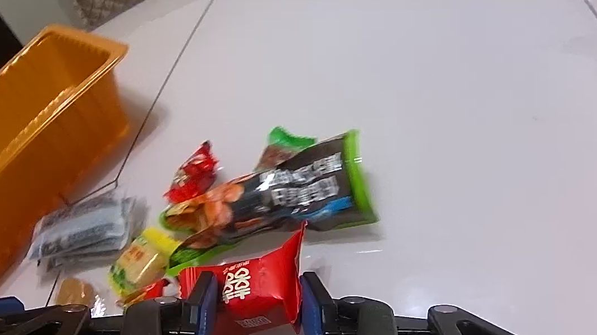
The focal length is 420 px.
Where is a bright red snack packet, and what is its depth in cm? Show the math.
Position in the image: (194, 176)
Endpoints: (170, 203), (214, 157)
Apparent span = √((214 − 170)² + (203 − 157)²) = 64 px
Real span ≈ 3.8 cm
Distance = focal length × real span ÷ apparent span = 420 × 3.8 ÷ 64 = 24.9 cm
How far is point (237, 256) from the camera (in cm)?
21.5
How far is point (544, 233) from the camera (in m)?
0.162
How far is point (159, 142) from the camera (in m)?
0.306
